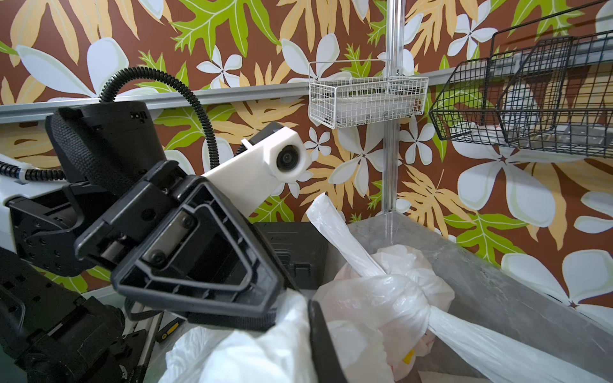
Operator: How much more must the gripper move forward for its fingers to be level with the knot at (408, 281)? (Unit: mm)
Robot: 120 millimeters.
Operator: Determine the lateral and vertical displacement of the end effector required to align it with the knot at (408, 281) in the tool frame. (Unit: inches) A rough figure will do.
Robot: 5 inches right, 4 inches down.
